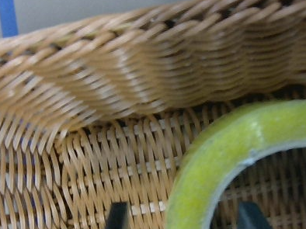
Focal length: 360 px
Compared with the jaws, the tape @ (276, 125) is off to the right.
